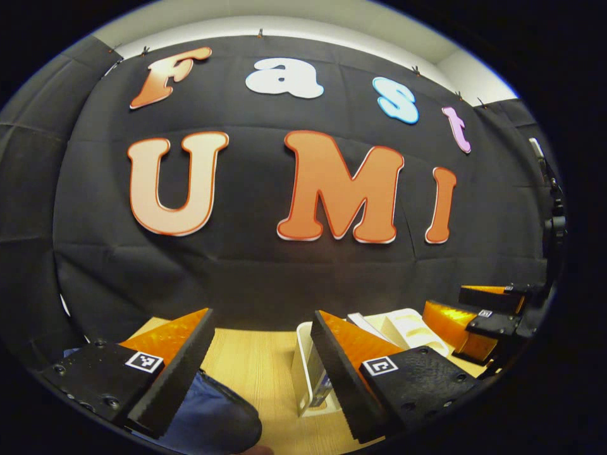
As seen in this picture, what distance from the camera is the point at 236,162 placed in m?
0.461

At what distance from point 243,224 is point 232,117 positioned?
0.330m

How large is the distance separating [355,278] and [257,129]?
21.88 inches

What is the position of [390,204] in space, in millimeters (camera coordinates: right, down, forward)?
(258, -76, 555)

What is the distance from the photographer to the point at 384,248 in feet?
1.942

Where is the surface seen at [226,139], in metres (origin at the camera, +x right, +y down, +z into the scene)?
(-0.184, -0.257, 0.440)

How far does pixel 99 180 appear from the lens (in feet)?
1.144

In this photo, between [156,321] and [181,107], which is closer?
[181,107]

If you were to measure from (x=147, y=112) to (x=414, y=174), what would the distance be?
0.836 metres

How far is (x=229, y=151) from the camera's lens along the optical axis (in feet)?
1.482

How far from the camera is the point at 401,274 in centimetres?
62.6

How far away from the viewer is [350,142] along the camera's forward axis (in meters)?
0.506

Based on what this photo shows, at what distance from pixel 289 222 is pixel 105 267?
62.7 cm

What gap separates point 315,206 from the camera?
20.32 inches

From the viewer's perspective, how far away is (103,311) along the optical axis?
0.403 m

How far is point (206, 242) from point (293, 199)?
266 millimetres

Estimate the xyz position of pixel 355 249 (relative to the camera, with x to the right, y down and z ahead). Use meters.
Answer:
(0.154, 0.072, 0.574)

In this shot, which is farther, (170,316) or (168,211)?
(170,316)

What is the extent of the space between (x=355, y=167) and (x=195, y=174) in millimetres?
420

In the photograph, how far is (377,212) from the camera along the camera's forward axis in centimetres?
55.1

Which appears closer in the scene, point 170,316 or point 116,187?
point 116,187
